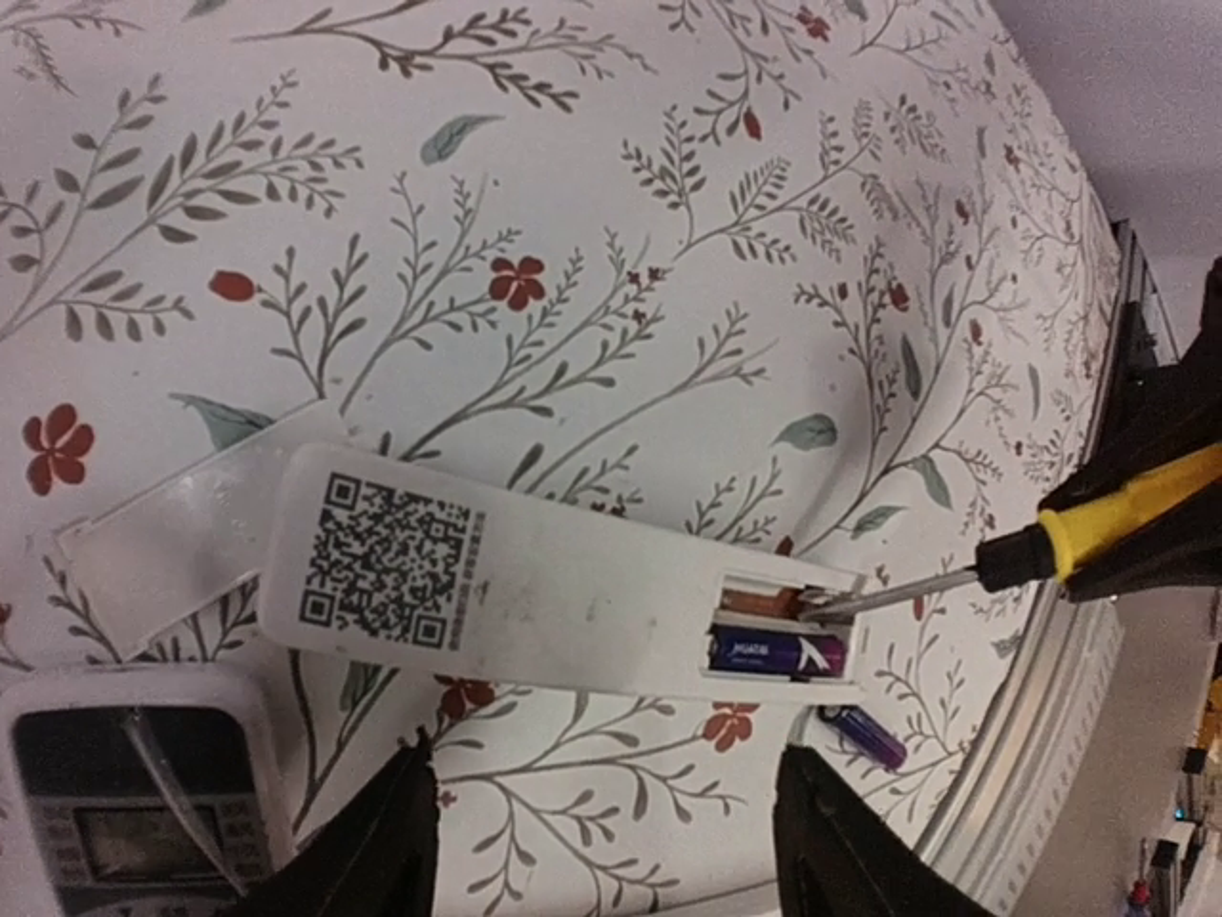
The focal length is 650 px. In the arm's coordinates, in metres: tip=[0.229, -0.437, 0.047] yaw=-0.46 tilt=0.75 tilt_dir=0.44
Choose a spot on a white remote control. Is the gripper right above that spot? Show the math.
White remote control: at (516, 583)
Spot straight below the gripper: (505, 710)
Error right in the image ≈ -0.005 m
Error up in the image ≈ 0.030 m
Image right, in the arm's axes = (cos(yaw), sin(yaw)) = (cos(-0.46), sin(-0.46)) = (0.896, -0.444)
Image up, in the arm's axes = (-sin(yaw), cos(yaw)) = (0.444, 0.896)
Move = error right × image right + error up × image up = -0.005 × (0.896, -0.444) + 0.030 × (0.444, 0.896) = (0.009, 0.029) m
Target = tip + move = (0.229, -0.437) + (0.009, 0.029) = (0.238, -0.408) m
Distance to move = √(0.009² + 0.029²) = 0.030 m
Lined up (within 0.02 m)? 0.030 ≥ 0.02, so no
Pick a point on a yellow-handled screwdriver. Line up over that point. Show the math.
Yellow-handled screwdriver: at (1117, 526)
Spot straight below the gripper: (505, 710)
Error right in the image ≈ 0.118 m
Error up in the image ≈ 0.037 m
Image right, in the arm's axes = (cos(yaw), sin(yaw)) = (cos(-0.46), sin(-0.46)) = (0.896, -0.444)
Image up, in the arm's axes = (-sin(yaw), cos(yaw)) = (0.444, 0.896)
Move = error right × image right + error up × image up = 0.118 × (0.896, -0.444) + 0.037 × (0.444, 0.896) = (0.122, -0.019) m
Target = tip + move = (0.229, -0.437) + (0.122, -0.019) = (0.351, -0.456) m
Distance to move = √(0.122² + (-0.019)²) = 0.123 m
Already lined up (within 0.02 m)? 0.123 ≥ 0.02, so no
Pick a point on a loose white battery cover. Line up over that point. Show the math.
Loose white battery cover: at (163, 554)
Spot straight below the gripper: (505, 710)
Error right in the image ≈ -0.070 m
Error up in the image ≈ 0.033 m
Image right, in the arm's axes = (cos(yaw), sin(yaw)) = (cos(-0.46), sin(-0.46)) = (0.896, -0.444)
Image up, in the arm's axes = (-sin(yaw), cos(yaw)) = (0.444, 0.896)
Move = error right × image right + error up × image up = -0.070 × (0.896, -0.444) + 0.033 × (0.444, 0.896) = (-0.048, 0.061) m
Target = tip + move = (0.229, -0.437) + (-0.048, 0.061) = (0.181, -0.376) m
Distance to move = √((-0.048)² + 0.061²) = 0.078 m
Already lined up (within 0.02 m)? 0.078 ≥ 0.02, so no
